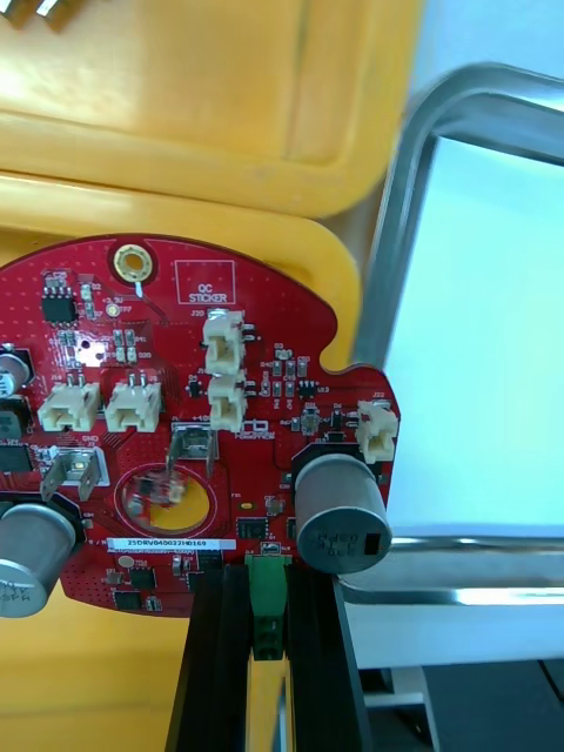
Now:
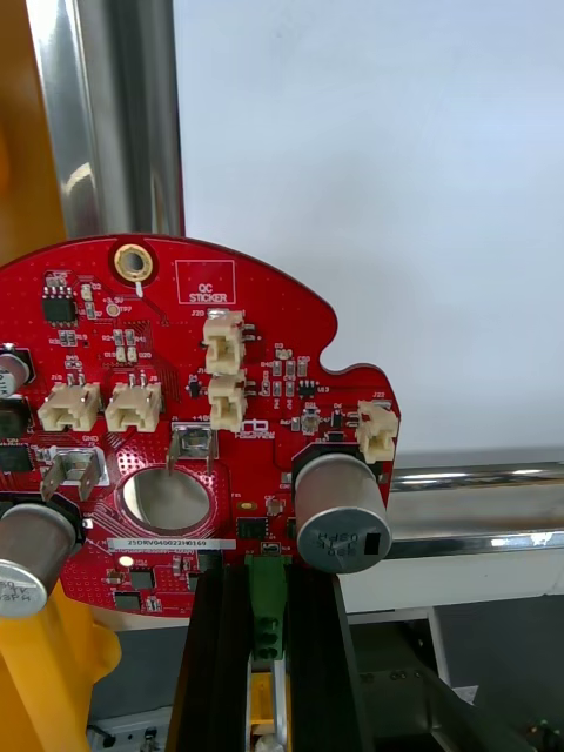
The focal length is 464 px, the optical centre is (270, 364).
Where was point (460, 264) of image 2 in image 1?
[539, 394]
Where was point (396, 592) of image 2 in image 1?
[456, 644]
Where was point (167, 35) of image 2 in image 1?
[407, 249]
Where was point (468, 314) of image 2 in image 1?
[539, 426]
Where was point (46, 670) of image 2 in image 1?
[276, 670]
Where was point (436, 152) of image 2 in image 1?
[536, 326]
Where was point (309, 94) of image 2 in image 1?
[474, 288]
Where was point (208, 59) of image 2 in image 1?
[425, 263]
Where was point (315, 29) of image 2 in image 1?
[484, 255]
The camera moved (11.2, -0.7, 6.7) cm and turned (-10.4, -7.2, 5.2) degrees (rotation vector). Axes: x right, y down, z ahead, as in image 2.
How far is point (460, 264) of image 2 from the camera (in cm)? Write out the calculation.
Match in image 1: (539, 394)
Lens distortion: small
With the camera's turn undone = (539, 394) rotated by (10.4, 7.2, -5.2) degrees = (625, 279)
Parallax in x = 625 − 460 = 165 px
Pixels from centre = 625 − 270 = 355 px
Depth = (focal length × move right − pixels from centre × move ahead) / parallax = (464 × 11.2 − 355 × 6.7) / 165 = (5196.8 − 2378.5) / 165 = 2818.3 / 165 = 17.1 cm
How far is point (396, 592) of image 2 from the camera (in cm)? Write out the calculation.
Match in image 1: (456, 644)
Lens distortion: small
With the camera's turn undone = (456, 644) rotated by (10.4, 7.2, -5.2) degrees = (529, 533)
Parallax in x = 529 − 396 = 133 px
Pixels from centre = 529 − 270 = 259 px
Depth = (focal length × move right − pixels from centre × move ahead) / parallax = (464 × 11.2 − 259 × 6.7) / 133 = (5196.8 − 1735.3) / 133 = 3461.5 / 133 = 26.0 cm
